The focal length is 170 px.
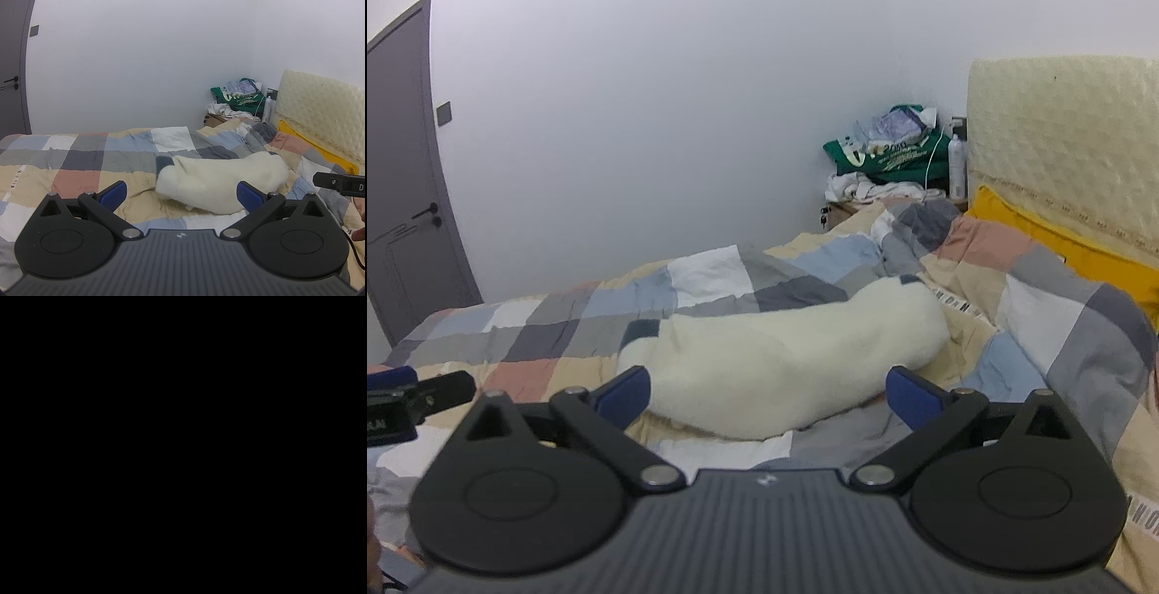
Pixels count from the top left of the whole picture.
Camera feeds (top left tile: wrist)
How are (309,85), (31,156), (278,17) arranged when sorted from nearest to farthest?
(31,156)
(309,85)
(278,17)

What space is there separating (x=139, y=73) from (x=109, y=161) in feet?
2.712

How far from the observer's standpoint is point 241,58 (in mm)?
1382

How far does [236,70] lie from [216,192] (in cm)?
134.5

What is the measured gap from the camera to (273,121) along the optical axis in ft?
3.756

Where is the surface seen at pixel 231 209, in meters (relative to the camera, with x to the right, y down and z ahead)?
(0.158, 0.196, 0.467)

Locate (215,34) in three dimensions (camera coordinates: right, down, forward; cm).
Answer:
(31.7, -95.4, 122.5)

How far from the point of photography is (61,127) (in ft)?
3.828

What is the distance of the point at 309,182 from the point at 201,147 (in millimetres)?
527

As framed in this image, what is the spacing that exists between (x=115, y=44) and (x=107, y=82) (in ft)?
1.009

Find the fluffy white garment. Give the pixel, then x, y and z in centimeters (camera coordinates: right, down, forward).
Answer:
(218,182), at (11.8, 11.0, 48.3)

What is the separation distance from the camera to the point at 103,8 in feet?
2.886

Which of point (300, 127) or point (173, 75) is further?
point (173, 75)

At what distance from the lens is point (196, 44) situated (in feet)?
4.025

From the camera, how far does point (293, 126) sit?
956 millimetres

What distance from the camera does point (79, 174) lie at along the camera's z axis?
0.549m

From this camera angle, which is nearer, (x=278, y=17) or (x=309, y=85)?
(x=309, y=85)

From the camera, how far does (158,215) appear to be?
0.455 m
